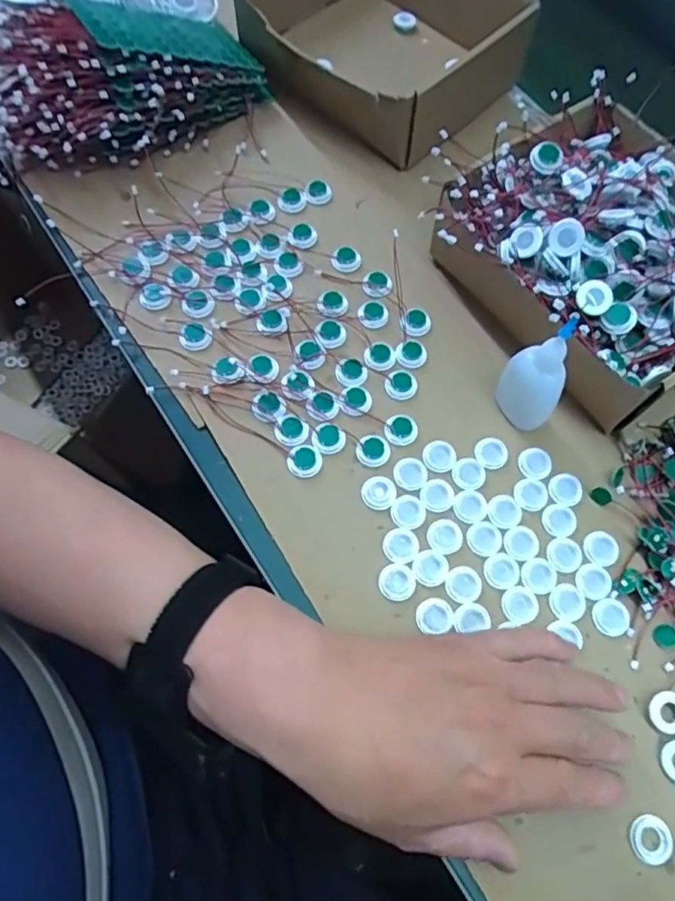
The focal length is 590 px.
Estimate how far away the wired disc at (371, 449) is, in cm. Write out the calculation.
Endpoints: (355, 451), (390, 451)
Physical size ≈ 2.4 cm
Size in the image = 390 − 355 = 35 px
Depth = focal length × physical size ÷ size in the image = 590 × 2.4 ÷ 35 = 40.5 cm
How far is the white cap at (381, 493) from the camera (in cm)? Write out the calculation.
Endpoints: (360, 493), (397, 493)
Physical size ≈ 2.4 cm
Size in the image = 397 − 360 = 37 px
Depth = focal length × physical size ÷ size in the image = 590 × 2.4 ÷ 37 = 38.3 cm
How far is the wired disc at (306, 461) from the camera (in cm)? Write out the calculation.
Endpoints: (286, 461), (322, 461)
Physical size ≈ 2.5 cm
Size in the image = 322 − 286 = 36 px
Depth = focal length × physical size ÷ size in the image = 590 × 2.5 ÷ 36 = 41.0 cm
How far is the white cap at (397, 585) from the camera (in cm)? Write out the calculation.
Endpoints: (396, 563), (396, 601)
Physical size ≈ 2.4 cm
Size in the image = 601 − 563 = 38 px
Depth = focal length × physical size ÷ size in the image = 590 × 2.4 ÷ 38 = 37.3 cm
